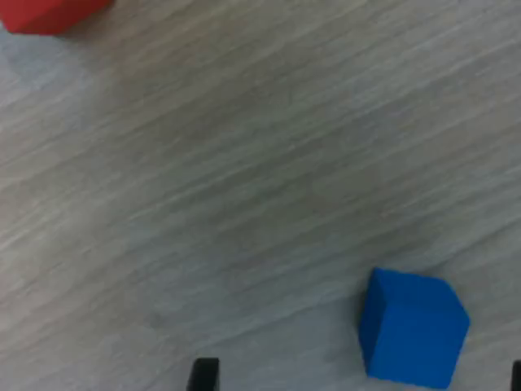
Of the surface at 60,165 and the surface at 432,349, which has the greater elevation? surface at 432,349
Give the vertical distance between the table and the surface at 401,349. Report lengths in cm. 2.5
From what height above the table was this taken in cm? 16.1
